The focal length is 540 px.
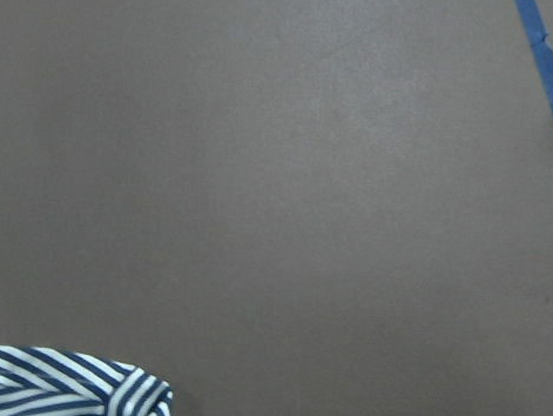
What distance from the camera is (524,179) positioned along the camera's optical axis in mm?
250

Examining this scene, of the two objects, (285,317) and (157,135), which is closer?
(285,317)

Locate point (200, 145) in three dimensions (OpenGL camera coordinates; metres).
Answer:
(-0.037, 0.031, -0.265)

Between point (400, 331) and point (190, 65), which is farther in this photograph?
point (190, 65)

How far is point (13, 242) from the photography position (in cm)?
25.8

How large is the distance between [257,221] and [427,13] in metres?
0.140

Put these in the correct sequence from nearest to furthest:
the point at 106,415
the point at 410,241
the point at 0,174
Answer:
the point at 106,415 < the point at 410,241 < the point at 0,174

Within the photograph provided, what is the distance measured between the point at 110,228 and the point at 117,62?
0.088m

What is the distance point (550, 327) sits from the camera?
0.232m

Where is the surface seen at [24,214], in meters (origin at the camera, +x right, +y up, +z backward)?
(-0.120, -0.003, -0.261)

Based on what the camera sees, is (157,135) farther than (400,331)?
Yes

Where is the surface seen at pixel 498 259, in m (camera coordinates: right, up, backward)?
(0.099, -0.023, -0.241)

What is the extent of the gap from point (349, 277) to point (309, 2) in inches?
5.75

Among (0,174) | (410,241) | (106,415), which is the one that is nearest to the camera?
(106,415)

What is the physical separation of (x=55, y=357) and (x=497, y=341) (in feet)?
0.622

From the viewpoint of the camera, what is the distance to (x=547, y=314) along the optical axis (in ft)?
0.766

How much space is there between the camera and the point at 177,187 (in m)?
0.260

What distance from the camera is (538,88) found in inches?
10.32

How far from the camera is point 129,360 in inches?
9.43

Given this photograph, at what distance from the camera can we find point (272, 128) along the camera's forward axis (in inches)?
10.45

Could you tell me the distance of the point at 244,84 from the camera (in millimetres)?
273

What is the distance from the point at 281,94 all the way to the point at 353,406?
5.84 inches

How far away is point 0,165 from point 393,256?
0.195 m
